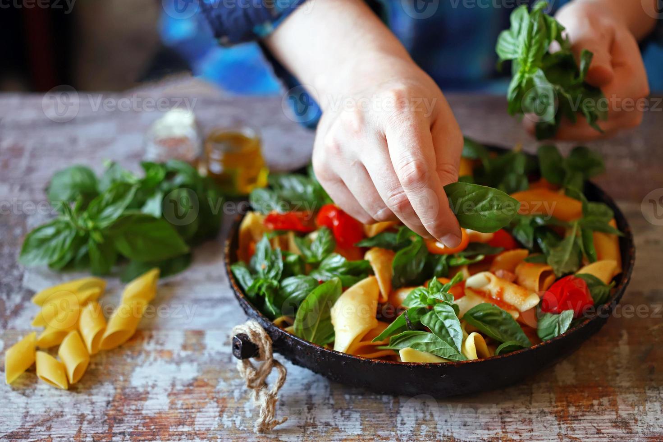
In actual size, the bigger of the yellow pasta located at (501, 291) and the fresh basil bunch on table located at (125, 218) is the fresh basil bunch on table.
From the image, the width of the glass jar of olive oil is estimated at five centimetres.
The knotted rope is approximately three centimetres in width.
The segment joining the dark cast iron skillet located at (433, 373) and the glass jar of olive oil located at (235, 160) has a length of thirty-four centimetres.
